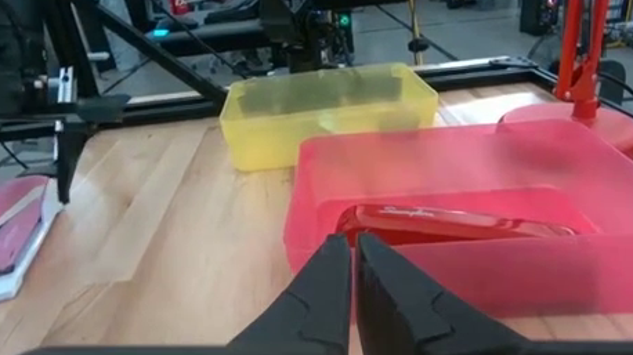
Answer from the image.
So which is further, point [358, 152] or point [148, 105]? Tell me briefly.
Point [148, 105] is further away.
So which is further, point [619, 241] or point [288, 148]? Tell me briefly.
Point [288, 148] is further away.
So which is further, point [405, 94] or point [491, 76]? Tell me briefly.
Point [491, 76] is further away.
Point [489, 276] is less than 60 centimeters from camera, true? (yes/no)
yes
